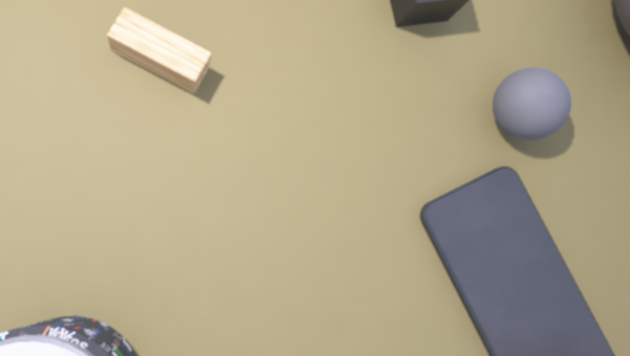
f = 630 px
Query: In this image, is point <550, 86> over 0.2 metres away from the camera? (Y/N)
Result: Y
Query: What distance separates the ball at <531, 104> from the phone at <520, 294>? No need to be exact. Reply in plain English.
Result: I get 0.12 metres.
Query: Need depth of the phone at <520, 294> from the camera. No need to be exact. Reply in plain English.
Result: Looks like 0.43 metres.
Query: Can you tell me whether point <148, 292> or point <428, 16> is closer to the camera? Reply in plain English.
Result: Looks like point <148, 292>.
